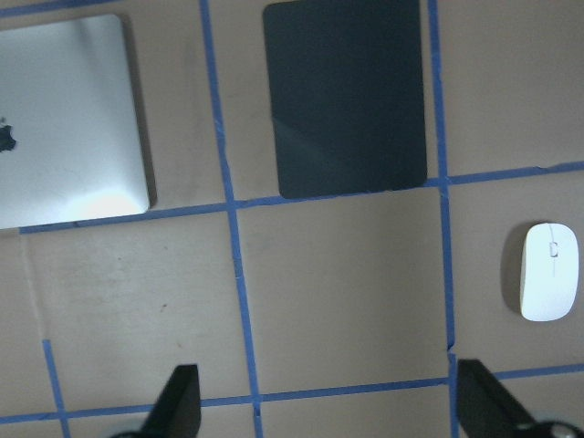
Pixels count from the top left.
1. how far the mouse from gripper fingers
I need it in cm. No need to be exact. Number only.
40
